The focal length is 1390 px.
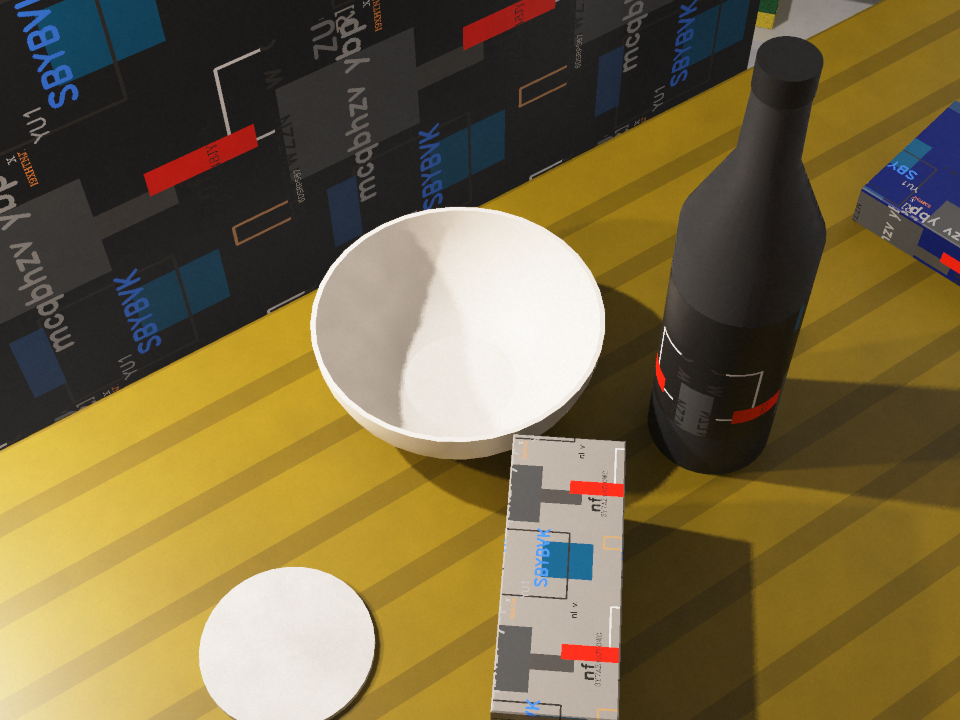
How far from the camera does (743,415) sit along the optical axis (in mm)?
797

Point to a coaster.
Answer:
(287, 647)

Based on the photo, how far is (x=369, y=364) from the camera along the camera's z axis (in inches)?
34.76

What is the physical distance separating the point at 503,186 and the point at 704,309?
0.718 meters

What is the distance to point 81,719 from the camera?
30.07 inches

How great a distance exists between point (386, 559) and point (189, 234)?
48.9 centimetres

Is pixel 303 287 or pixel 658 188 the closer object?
pixel 658 188

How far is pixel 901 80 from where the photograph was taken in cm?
104.8

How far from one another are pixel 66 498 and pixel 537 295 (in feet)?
1.046

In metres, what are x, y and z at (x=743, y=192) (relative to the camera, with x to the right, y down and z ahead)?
(0.128, -0.081, 0.677)

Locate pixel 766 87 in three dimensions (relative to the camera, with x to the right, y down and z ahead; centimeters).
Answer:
(12.9, -12.3, 62.7)

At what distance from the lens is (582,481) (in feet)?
2.457

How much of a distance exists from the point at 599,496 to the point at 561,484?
21mm

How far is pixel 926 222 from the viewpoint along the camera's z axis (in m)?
0.921

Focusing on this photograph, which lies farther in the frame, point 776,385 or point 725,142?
point 725,142

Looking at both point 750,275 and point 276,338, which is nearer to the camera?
point 750,275

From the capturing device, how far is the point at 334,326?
0.866 metres

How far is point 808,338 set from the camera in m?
0.909
